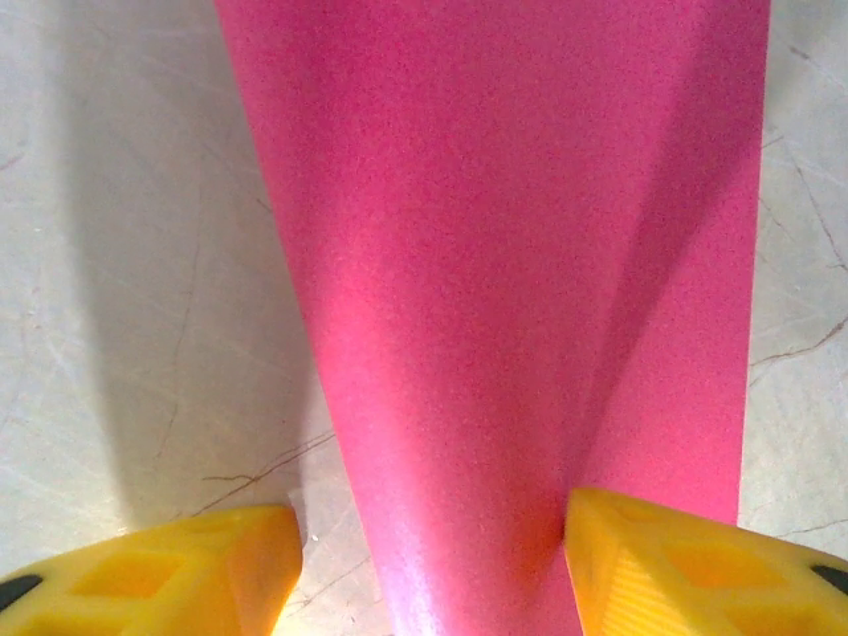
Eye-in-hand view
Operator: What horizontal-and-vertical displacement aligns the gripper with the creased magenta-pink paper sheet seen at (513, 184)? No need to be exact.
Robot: 1 in to the right / 2 in up
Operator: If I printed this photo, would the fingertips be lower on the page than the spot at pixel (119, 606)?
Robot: no
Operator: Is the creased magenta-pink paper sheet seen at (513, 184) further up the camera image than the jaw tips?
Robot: yes
